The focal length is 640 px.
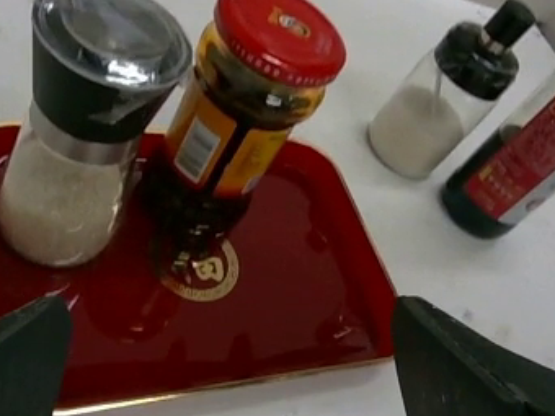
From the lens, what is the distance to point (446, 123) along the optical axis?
472 mm

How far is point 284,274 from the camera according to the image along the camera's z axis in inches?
15.27

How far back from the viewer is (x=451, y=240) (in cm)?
49.0

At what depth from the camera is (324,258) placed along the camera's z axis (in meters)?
0.411

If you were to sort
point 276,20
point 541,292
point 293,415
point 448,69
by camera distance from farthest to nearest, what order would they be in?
point 541,292, point 448,69, point 293,415, point 276,20

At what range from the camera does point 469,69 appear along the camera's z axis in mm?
444

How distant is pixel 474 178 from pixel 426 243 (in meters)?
0.062

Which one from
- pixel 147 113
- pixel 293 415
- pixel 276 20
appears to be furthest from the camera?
pixel 293 415

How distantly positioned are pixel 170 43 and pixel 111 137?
0.045 metres

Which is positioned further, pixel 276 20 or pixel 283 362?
pixel 283 362

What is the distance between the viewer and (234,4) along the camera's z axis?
0.290 meters

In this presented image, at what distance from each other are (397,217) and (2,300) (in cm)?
28.7

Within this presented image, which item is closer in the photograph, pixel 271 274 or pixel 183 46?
pixel 183 46

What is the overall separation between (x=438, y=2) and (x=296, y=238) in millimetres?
471

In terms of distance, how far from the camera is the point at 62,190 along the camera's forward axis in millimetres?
282

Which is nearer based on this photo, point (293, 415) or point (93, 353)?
point (93, 353)

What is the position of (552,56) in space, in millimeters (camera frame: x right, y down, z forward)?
(345, -190, 823)

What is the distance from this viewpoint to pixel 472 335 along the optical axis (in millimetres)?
115

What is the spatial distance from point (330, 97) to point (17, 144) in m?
0.301

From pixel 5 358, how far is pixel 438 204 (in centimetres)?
43.8

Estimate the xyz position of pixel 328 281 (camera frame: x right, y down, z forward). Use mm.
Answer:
(32, 46, 401)

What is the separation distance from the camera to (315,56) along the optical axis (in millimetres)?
293

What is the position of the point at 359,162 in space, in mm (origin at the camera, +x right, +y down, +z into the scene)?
(63, -35, 498)
